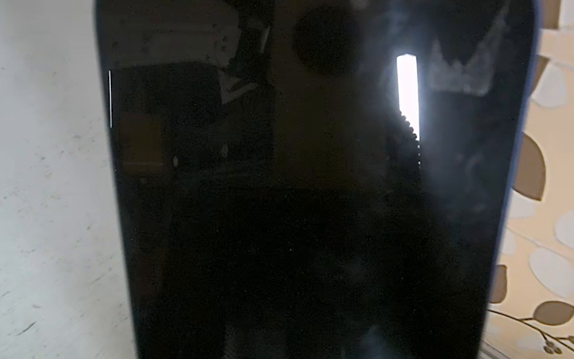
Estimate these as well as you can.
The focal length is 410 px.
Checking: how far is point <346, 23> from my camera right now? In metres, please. Point <346, 23> is at a depth of 0.069 m.
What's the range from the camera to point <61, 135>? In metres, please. The scene depth at point <61, 135> is 0.194 m.
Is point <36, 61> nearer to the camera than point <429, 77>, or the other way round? In this photo, of point <429, 77> and point <36, 61>, the one closer to the camera is point <429, 77>.
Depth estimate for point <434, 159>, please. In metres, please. From the viewpoint of this photo, point <434, 159> is 0.074 m away.
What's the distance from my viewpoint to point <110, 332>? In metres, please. The scene depth at point <110, 332> is 0.257 m.
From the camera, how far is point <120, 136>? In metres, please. Measured from the camera, point <120, 136> is 0.076 m away.
